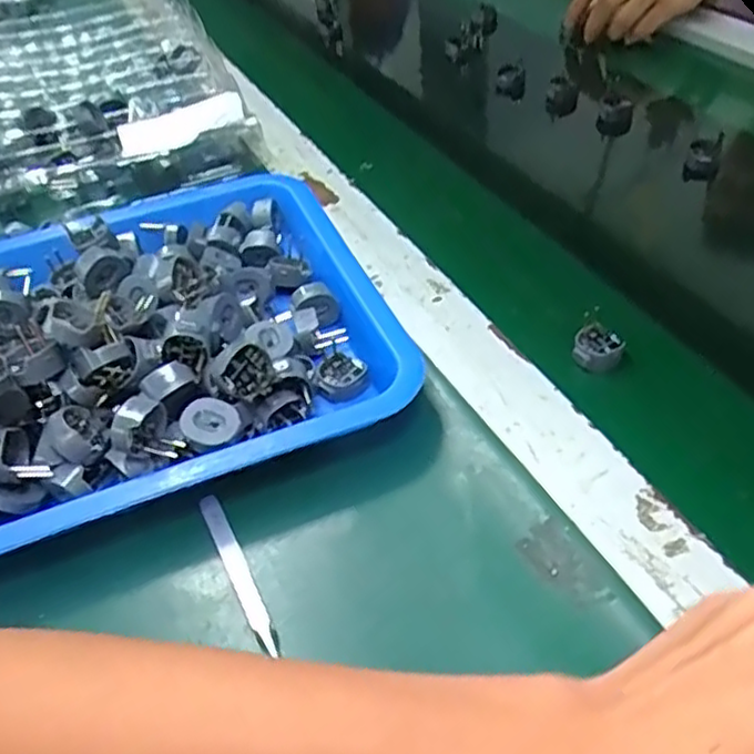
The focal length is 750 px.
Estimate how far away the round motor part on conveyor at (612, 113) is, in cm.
63.8
